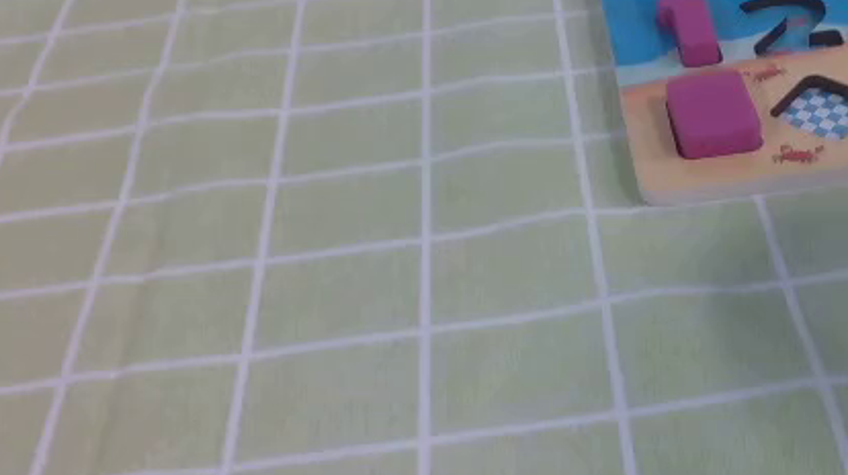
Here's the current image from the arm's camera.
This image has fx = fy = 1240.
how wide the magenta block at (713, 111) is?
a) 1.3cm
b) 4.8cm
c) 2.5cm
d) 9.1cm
c
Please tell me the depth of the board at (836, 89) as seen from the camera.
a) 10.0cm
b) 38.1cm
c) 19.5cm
b
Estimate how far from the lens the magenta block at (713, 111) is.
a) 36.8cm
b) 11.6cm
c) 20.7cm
a
